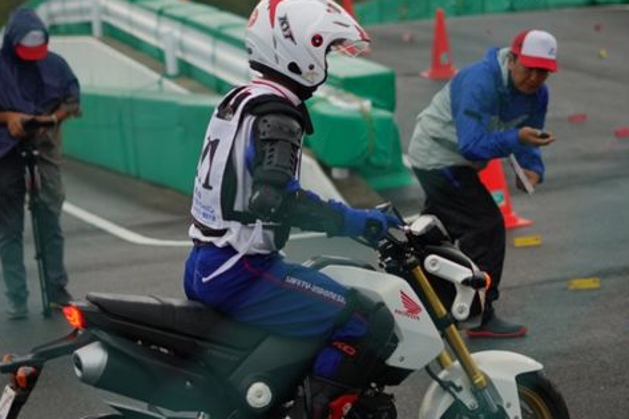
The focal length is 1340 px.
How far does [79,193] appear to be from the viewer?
1457cm

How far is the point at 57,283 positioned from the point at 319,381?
14.8 ft

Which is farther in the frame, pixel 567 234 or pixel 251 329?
pixel 567 234

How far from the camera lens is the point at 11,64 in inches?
357

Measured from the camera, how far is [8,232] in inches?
356

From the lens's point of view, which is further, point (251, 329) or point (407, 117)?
point (407, 117)

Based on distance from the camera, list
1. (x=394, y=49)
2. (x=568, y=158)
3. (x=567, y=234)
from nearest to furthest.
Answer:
(x=567, y=234), (x=568, y=158), (x=394, y=49)

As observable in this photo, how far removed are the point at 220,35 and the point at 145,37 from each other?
12.3 feet

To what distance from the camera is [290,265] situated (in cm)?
494

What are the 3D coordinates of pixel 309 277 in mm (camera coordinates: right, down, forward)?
(-19, 247, 4900)

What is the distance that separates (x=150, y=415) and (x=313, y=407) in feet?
1.91

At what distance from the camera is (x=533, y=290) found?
901 cm

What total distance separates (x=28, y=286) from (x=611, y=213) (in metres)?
4.90

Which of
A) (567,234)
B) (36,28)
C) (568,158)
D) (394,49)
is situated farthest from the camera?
(394,49)

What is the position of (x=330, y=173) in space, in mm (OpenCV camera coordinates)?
(152, -342, 12782)

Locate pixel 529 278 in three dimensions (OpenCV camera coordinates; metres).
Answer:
(1.50, 0.48, 9.40)

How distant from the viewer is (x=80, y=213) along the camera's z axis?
1331 cm

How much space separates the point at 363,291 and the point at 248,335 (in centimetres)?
45

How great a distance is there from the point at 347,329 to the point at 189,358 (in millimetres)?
579

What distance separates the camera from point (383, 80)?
14120 mm

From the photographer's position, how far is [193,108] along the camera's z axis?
13309 millimetres

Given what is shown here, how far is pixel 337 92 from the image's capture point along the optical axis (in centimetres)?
1336

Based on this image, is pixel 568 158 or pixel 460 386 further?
pixel 568 158
